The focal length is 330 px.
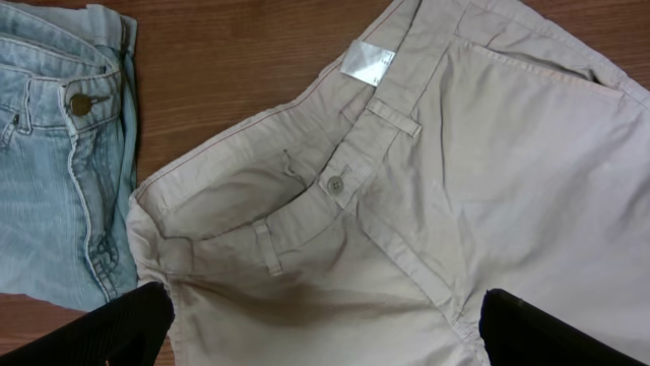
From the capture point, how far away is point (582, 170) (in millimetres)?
316

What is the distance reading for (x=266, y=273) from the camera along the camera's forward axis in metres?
0.333

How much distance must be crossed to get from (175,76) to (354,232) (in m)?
0.241

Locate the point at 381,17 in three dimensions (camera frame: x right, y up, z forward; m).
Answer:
(0.054, 0.163, 0.323)

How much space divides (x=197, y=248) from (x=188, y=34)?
218 millimetres

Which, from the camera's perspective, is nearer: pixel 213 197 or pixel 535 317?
pixel 535 317

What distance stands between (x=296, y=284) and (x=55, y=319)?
0.260 m

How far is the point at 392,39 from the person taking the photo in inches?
12.71

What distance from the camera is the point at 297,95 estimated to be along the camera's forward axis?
0.329 metres

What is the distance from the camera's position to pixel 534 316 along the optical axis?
0.242ft

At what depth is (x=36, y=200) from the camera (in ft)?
0.984

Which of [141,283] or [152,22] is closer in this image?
[141,283]

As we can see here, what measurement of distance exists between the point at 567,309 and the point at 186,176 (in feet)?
1.314

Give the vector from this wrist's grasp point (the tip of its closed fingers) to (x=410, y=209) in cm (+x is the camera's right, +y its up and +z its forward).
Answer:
(8.4, 0.8, 23.0)

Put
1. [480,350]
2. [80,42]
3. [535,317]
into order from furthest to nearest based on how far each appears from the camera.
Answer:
[480,350] → [80,42] → [535,317]

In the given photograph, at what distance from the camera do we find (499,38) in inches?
12.51

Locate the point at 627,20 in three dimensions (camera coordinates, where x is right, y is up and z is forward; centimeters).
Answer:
(28.6, 15.5, 31.2)

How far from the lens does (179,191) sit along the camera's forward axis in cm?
33.6

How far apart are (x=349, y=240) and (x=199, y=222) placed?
0.504 feet

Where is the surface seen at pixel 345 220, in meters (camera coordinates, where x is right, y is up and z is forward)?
(0.019, -0.036, 0.328)

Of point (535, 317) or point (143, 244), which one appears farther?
point (143, 244)

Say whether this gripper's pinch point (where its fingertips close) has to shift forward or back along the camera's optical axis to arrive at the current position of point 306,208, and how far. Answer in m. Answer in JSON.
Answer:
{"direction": "forward", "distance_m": 0.235}

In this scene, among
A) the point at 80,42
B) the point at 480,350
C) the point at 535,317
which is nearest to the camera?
the point at 535,317

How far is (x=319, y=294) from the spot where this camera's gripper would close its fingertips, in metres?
0.248

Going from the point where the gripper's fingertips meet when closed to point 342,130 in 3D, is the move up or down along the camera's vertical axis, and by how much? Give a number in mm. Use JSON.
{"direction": "up", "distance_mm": 86}

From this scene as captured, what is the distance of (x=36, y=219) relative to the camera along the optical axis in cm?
31.1

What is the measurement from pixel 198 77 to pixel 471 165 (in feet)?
0.939
